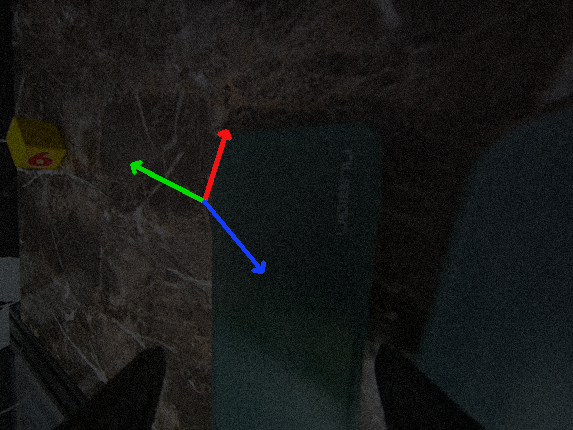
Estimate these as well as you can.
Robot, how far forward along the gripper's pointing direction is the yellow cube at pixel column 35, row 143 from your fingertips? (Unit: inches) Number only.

5.6

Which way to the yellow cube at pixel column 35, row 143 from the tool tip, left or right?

left

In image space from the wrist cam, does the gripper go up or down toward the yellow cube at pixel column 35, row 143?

up

